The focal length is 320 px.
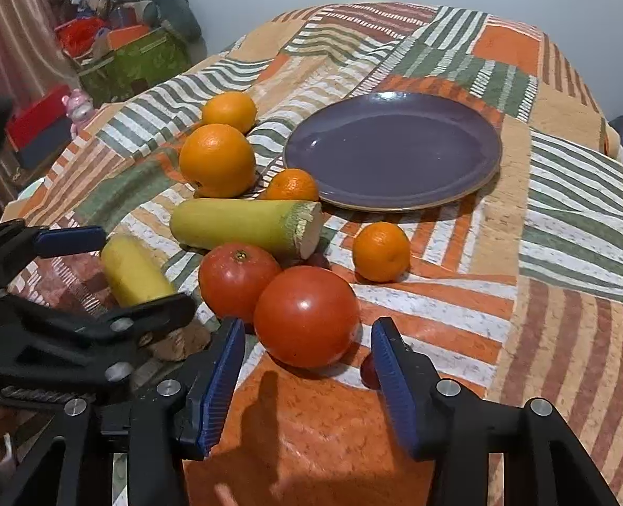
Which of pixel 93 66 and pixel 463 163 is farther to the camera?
pixel 93 66

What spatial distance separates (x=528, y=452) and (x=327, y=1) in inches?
58.59

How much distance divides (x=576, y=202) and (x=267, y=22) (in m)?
0.605

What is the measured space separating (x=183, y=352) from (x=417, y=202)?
17.2cm

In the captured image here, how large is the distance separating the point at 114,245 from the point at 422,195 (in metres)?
0.218

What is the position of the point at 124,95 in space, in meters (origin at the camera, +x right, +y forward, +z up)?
(-0.879, 1.215, 0.740)

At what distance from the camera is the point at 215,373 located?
0.085 metres

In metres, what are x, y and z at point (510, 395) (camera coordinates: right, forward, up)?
(0.101, 0.131, -0.073)

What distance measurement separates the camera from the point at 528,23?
799 millimetres

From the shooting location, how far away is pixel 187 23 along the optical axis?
1.212 m

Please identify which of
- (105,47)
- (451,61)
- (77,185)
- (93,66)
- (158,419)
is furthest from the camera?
(93,66)

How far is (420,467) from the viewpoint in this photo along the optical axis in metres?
0.113

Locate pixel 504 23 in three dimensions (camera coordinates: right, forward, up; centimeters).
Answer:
(39.3, 44.5, 46.0)

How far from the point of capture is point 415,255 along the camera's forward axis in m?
0.198

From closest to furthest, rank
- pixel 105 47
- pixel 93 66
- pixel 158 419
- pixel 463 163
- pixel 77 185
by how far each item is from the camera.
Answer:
pixel 158 419 < pixel 463 163 < pixel 77 185 < pixel 105 47 < pixel 93 66

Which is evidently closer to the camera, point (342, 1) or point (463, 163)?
point (463, 163)

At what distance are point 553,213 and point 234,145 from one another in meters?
0.252

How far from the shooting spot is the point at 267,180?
280 millimetres

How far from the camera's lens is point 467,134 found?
25.4 cm

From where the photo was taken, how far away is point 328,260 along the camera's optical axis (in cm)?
19.6

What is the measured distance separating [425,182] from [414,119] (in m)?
0.097

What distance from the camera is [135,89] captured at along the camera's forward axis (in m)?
0.997
